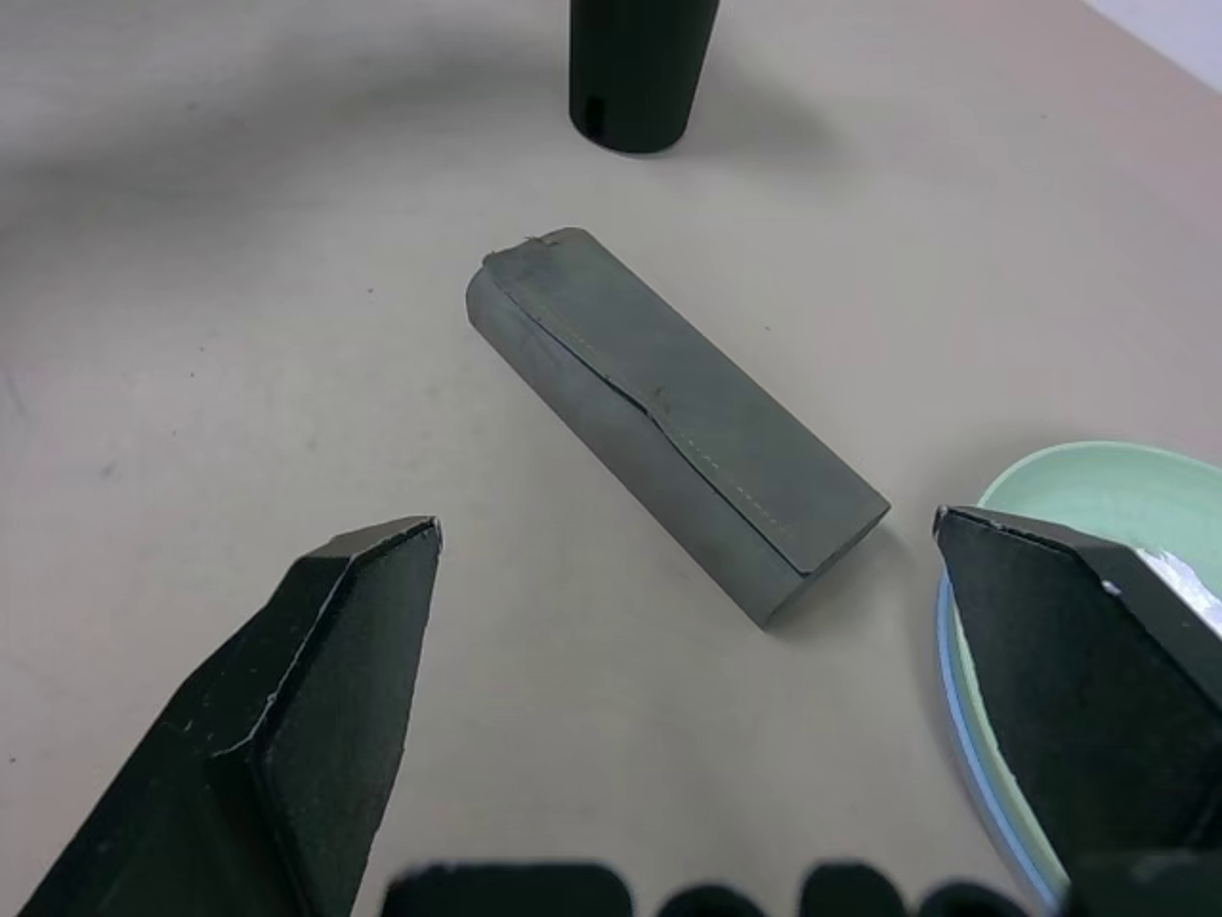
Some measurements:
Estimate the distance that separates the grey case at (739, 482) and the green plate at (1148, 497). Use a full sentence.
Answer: The straight-line distance between the grey case at (739, 482) and the green plate at (1148, 497) is 163 millimeters.
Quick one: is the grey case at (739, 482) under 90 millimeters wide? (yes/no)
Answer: yes
